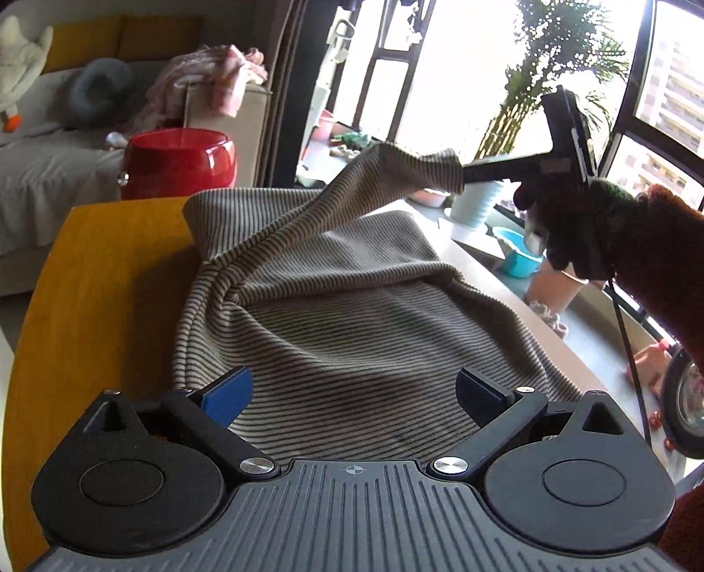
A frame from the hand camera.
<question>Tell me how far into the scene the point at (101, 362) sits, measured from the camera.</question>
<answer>In camera coordinates, the point at (101, 362) has a depth of 176mm.</answer>
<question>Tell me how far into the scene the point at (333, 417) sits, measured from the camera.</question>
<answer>In camera coordinates, the point at (333, 417) has a depth of 191mm.</answer>
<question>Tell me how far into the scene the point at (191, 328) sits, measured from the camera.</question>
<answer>In camera coordinates, the point at (191, 328) has a depth of 194mm.</answer>
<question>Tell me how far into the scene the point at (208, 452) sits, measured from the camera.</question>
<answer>In camera coordinates, the point at (208, 452) has a depth of 66mm.</answer>
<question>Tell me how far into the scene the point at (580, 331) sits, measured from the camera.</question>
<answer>In camera coordinates, the point at (580, 331) has a depth of 1529mm.</answer>
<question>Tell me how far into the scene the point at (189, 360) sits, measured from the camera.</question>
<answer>In camera coordinates, the point at (189, 360) has a depth of 179mm.</answer>
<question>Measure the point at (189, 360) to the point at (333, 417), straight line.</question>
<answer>The straight-line distance between the point at (189, 360) and the point at (333, 417) is 94mm.</answer>
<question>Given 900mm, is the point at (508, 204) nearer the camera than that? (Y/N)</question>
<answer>N</answer>
